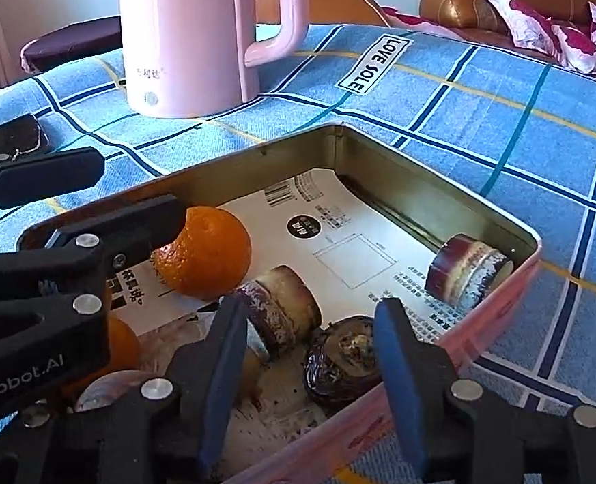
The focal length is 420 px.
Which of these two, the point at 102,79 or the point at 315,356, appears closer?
the point at 315,356

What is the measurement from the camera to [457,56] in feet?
1.156

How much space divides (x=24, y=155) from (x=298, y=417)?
0.314 m

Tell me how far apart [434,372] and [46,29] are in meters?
2.380

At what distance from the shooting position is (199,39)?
12.79 inches

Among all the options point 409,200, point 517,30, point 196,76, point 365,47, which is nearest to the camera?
point 409,200

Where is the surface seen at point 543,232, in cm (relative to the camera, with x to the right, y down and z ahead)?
(15.2, -0.3, 22.8)

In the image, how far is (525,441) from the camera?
0.065 meters

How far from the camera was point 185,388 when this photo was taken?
0.265 feet

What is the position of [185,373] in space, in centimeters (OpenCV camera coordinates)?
(-2.4, 2.9, 8.5)

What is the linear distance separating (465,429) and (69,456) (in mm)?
75

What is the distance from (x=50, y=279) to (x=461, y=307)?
157mm

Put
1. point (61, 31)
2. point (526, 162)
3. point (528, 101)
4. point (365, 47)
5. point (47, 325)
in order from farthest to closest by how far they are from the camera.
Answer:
point (61, 31) > point (365, 47) > point (528, 101) > point (526, 162) > point (47, 325)

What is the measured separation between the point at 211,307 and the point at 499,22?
2319mm

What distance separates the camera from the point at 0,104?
0.340m

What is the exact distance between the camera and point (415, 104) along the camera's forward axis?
0.333 meters

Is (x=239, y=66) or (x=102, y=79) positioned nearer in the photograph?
(x=239, y=66)

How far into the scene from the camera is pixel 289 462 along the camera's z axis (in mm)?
101

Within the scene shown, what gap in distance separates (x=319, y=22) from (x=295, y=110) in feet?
2.556

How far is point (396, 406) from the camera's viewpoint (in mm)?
88

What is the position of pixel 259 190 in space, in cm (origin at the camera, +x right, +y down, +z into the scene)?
(-2.3, -3.0, 24.6)

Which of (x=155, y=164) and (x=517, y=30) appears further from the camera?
(x=517, y=30)

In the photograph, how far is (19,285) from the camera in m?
0.089
